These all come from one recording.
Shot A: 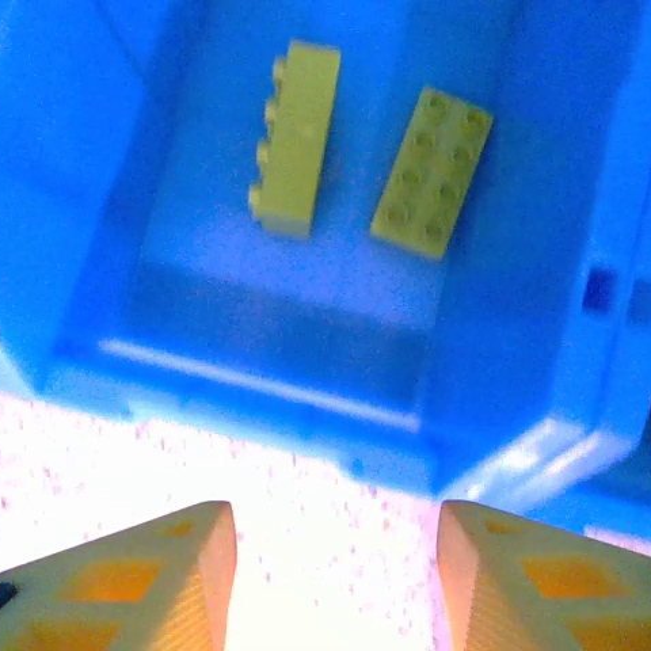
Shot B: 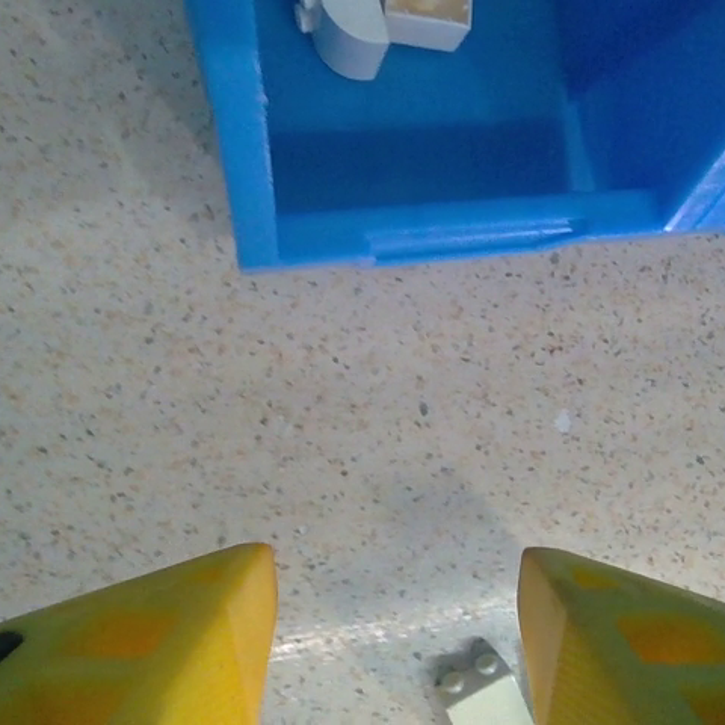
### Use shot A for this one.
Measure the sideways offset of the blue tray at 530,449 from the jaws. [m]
right 0.05 m

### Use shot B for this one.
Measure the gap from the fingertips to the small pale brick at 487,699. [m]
about 0.18 m

